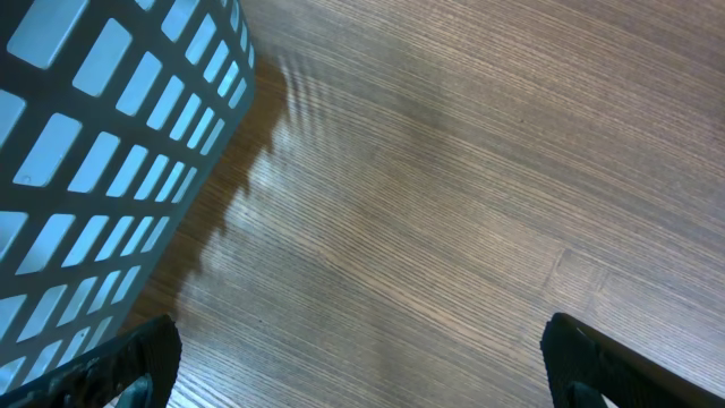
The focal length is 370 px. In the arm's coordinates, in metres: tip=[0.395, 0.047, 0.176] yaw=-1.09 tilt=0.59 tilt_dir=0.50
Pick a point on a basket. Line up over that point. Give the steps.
Basket: pixel (102, 135)
Going straight down, the gripper lands at: (365, 281)
Offset right in the image ≈ -0.102 m
Offset up in the image ≈ 0.066 m
Image right, in the arm's axes = (cos(yaw), sin(yaw)) = (cos(-1.09), sin(-1.09)) = (0.462, -0.887)
Image up, in the arm's axes = (-sin(yaw), cos(yaw)) = (0.887, 0.462)
Move = offset right · image right + offset up · image up = -0.102 · (0.462, -0.887) + 0.066 · (0.887, 0.462) = (0.011, 0.121) m
Target = tip + move = (0.395, 0.047) + (0.011, 0.121) = (0.406, 0.168) m
Length of the move = √(0.011² + 0.121²) = 0.121 m
Lined up before the move (within 0.02 m)? 0.121 ≥ 0.02, so no
